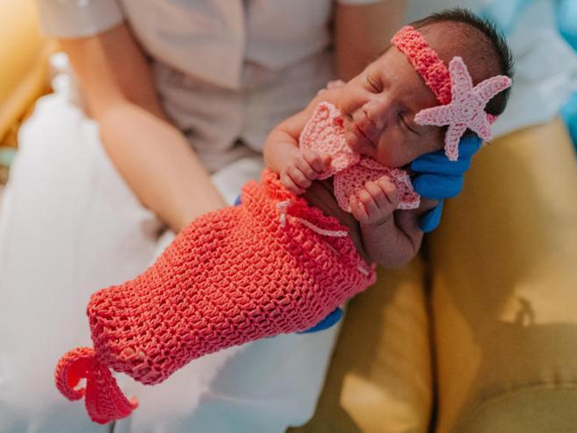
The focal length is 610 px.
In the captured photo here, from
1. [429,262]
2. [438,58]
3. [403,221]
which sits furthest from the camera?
[429,262]

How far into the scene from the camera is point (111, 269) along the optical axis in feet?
2.55

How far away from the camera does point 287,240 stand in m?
0.65

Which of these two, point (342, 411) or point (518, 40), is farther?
point (518, 40)

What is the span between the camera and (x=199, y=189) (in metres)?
0.83

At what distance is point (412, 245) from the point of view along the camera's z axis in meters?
0.66

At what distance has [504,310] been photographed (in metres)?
0.76

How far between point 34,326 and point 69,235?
124mm

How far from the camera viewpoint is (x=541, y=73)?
984 millimetres

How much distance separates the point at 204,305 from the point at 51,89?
2.04 feet

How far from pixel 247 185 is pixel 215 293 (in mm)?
137

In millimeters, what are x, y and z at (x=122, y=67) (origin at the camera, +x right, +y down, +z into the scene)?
(-240, -215, 888)

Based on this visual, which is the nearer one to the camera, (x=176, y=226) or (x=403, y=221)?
(x=403, y=221)

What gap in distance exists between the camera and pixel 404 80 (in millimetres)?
556

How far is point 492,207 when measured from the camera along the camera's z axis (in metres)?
0.86

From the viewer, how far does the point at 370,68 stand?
60cm

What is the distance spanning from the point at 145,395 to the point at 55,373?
106mm

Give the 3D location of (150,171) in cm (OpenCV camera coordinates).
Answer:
(-19, -6, 84)

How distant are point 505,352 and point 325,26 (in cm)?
49

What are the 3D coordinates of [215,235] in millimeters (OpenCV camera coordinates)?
(-80, 21, 672)

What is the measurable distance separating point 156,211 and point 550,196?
55 cm

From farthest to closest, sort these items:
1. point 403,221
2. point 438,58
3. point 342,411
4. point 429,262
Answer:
point 429,262
point 342,411
point 403,221
point 438,58
